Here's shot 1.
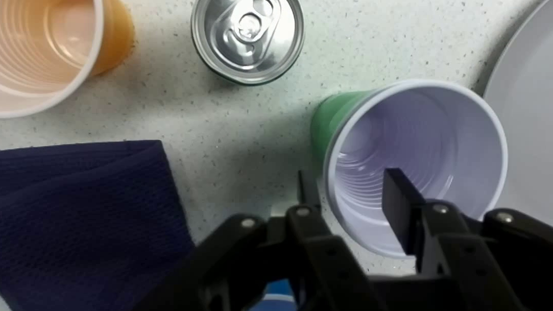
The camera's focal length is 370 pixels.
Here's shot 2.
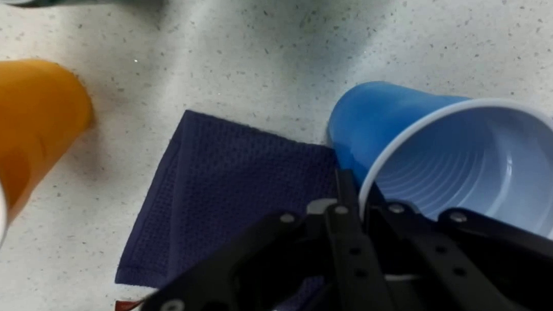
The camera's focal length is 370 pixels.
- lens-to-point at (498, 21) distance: 23.3cm
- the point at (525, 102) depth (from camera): 25.6cm
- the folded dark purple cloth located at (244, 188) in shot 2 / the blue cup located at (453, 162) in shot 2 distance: 13.1cm
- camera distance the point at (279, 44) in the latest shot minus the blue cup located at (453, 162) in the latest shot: 3.1cm
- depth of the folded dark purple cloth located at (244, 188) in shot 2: 25.6cm
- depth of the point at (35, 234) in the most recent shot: 28.2cm
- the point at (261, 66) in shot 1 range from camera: 18.4cm
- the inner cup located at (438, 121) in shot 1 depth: 21.4cm
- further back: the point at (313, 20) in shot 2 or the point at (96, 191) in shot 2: the point at (96, 191) in shot 2
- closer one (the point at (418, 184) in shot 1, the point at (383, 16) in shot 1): the point at (418, 184) in shot 1
